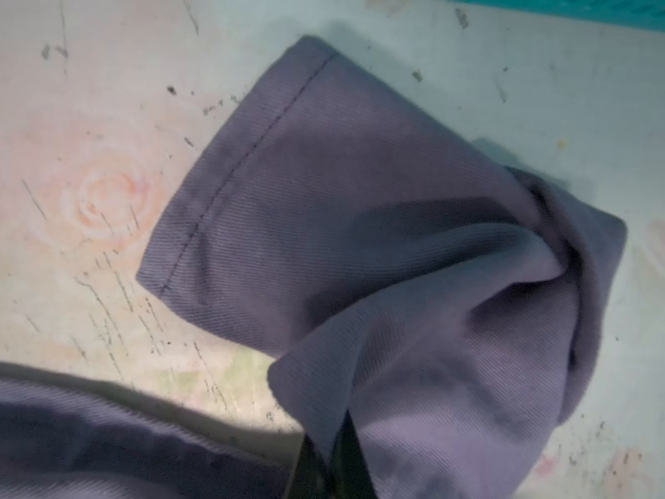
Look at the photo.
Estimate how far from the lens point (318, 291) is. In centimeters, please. About 11.7 centimeters.
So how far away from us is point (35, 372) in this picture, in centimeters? About 11.3 centimeters.
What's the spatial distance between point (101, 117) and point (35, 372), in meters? About 0.104 meters.
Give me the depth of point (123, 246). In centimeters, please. About 11.6 centimeters.
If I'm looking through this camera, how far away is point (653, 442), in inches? About 6.6 inches.
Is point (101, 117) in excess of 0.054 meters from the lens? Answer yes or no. Yes.
